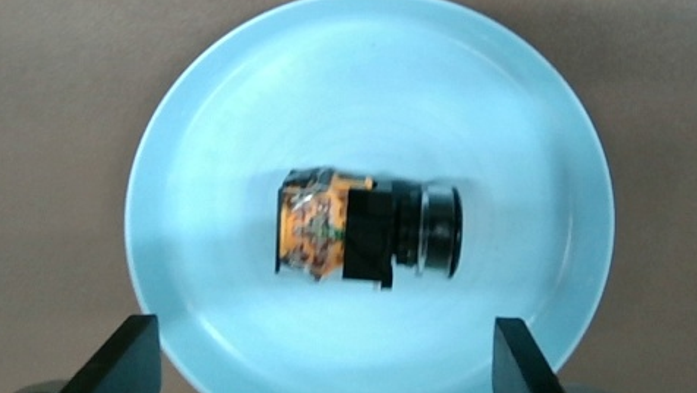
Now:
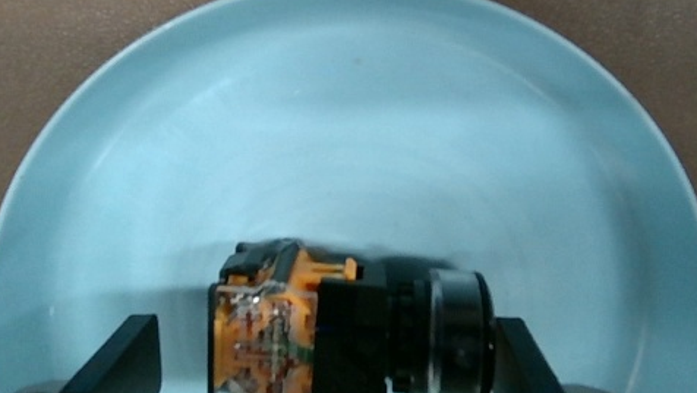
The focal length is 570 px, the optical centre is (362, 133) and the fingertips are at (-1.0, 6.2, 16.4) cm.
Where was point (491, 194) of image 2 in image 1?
[465, 138]
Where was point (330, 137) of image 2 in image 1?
[354, 97]
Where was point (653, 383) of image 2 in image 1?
[577, 262]
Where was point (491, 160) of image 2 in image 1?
[466, 116]
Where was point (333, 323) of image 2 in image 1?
[358, 214]
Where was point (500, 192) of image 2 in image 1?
[472, 137]
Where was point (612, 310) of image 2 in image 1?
[548, 218]
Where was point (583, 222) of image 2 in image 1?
[529, 159]
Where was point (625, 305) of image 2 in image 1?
[556, 214]
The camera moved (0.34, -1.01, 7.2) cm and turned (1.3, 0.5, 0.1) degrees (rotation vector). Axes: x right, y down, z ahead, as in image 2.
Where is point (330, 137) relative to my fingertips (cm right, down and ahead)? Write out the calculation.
In image 1: (354, 97)
Lens distortion: small
Corrected for the turn = (354, 97) rotated by (-1.3, -0.5, -0.1) degrees = (349, 110)
Parallax in y = 110 - 137 = -27 px
Pixels from centre = 110 - 133 = -23 px
Depth = (focal length * move down - pixels from centre * move ahead) / parallax = (570 * (-1.01) - (-23) * 7.2) / (-27) = (-575.7 - (-165.6)) / (-27) = -410.1 / (-27) = 15.2 cm
Right of the camera = (x - centre x) * depth / focal length = (330 - 362) * 15.2 / 570 = -0.9 cm
Down from the camera = (y - centre y) * depth / focal length = (137 - 133) * 15.2 / 570 = 0.1 cm
From the fingertips = (right, down, depth) - fingertips = (-0.9, 0.1, 15.2) - (-1.0, 6.2, 16.4) = (0.1, -6.1, -1.2) cm
Would closing now pinch that exact spot? no
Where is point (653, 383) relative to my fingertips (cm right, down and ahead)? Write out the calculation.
In image 1: (577, 262)
Lens distortion: small
Corrected for the turn = (577, 262) rotated by (-1.3, -0.5, -0.1) degrees = (573, 275)
Parallax in y = 275 - 383 = -108 px
Pixels from centre = 275 - 133 = 142 px
Depth = (focal length * move down - pixels from centre * move ahead) / parallax = (570 * (-1.01) - 142 * 7.2) / (-108) = (-575.7 - 1022.4) / (-108) = -1598.1 / (-108) = 14.8 cm
Right of the camera ≈ 7.7 cm
Down from the camera ≈ 6.6 cm
From the fingertips = (right, down, depth) - fingertips = (7.7, 6.6, 14.8) - (-1.0, 6.2, 16.4) = (8.7, 0.4, -1.6) cm
Would closing now pinch that exact spot? no
